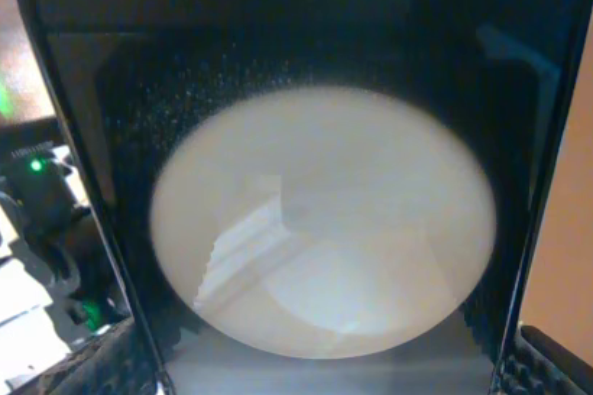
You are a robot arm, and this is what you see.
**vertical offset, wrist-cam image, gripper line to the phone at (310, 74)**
Up by 5.7 centimeters.

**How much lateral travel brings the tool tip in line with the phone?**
Left by 0.3 centimeters.

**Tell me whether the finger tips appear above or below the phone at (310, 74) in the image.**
Below.

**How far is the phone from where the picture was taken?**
6.3 centimeters.

